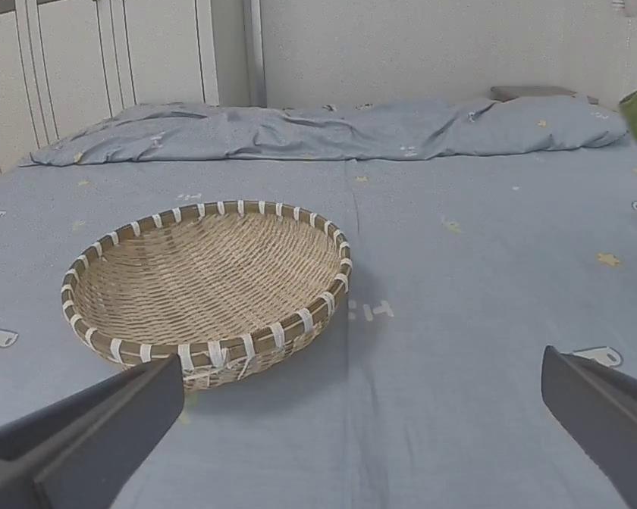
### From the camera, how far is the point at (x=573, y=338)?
about 34.9 centimeters

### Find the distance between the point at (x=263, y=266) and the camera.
about 48.4 centimeters

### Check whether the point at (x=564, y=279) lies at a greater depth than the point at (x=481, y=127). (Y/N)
N

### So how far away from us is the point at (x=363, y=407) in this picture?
about 32.2 centimeters

